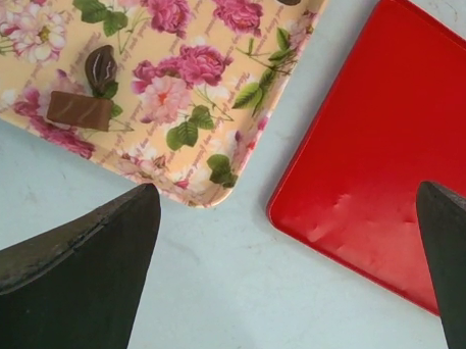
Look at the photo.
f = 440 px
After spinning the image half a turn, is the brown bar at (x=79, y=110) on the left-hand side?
no

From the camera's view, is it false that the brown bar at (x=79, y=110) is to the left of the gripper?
no

